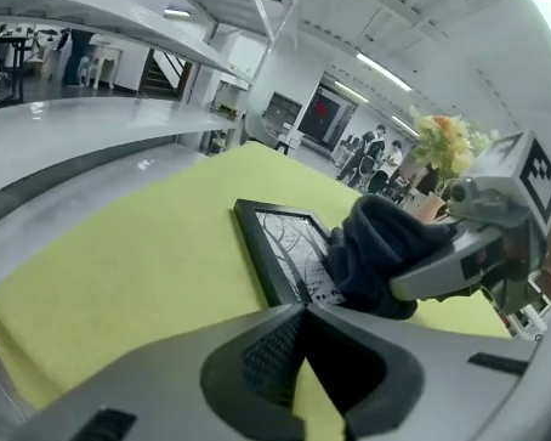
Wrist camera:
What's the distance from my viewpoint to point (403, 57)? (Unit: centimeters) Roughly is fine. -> About 209 cm.
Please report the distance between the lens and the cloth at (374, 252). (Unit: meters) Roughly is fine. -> About 0.12 m.
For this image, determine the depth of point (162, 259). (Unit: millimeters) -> About 133 mm.
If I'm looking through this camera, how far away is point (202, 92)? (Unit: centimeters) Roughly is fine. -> About 153 cm.
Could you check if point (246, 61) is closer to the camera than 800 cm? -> Yes.
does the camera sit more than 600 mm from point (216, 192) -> No.
